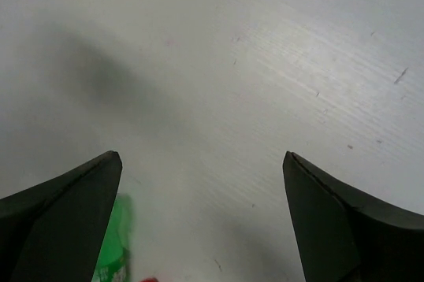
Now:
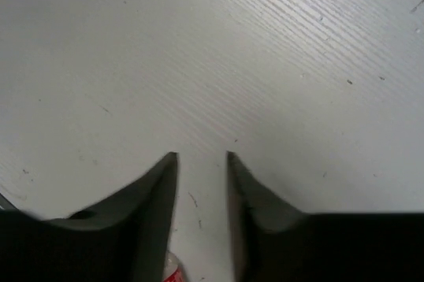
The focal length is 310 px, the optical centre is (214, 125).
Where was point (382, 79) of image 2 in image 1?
[379, 142]
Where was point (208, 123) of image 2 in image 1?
[227, 190]
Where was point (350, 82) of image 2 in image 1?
[350, 146]
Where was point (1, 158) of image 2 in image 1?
hidden
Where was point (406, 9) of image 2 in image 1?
[390, 81]
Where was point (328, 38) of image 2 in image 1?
[325, 110]
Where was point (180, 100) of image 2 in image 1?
[202, 171]
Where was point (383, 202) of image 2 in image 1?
hidden
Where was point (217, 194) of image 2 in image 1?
[240, 258]
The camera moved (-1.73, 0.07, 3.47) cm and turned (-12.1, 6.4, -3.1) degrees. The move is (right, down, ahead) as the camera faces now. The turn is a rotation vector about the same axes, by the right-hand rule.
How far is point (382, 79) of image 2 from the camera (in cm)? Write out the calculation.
In image 1: (379, 142)
Lens distortion: small
With the camera's turn undone = (379, 142) rotated by (12.1, -6.4, 3.1) degrees = (339, 85)
Shift in x = 339 - 382 = -43 px
Pixels from centre = 339 - 214 = 125 px
Depth = (focal length * move right - pixels from centre * move ahead) / shift = (310 * (-1.73) - 125 * 3.47) / (-43) = (-536.3 - 433.75) / (-43) = -970.05 / (-43) = 22.6 cm
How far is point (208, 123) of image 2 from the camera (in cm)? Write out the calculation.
In image 1: (227, 190)
Lens distortion: small
With the camera's turn undone = (227, 190) rotated by (12.1, -6.4, 3.1) degrees = (191, 123)
Shift in x = 191 - 208 = -17 px
Pixels from centre = 191 - 214 = -23 px
Depth = (focal length * move right - pixels from centre * move ahead) / shift = (310 * (-1.73) - (-23) * 3.47) / (-17) = (-536.3 - (-79.81)) / (-17) = -456.49 / (-17) = 26.9 cm
